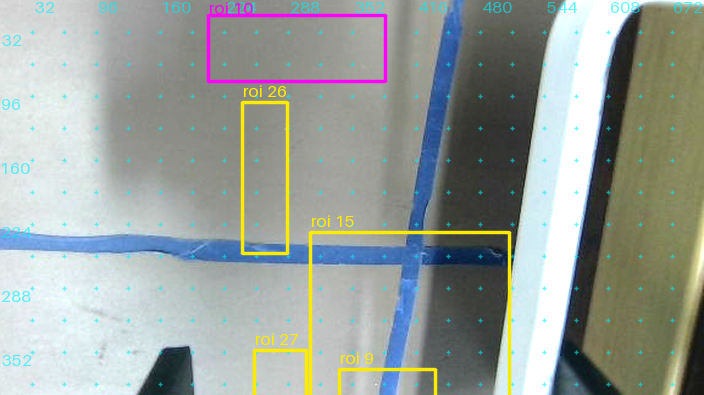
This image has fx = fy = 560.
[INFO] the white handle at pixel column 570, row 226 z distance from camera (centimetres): 15
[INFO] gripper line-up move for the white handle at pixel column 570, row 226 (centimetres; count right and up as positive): (5, 4)
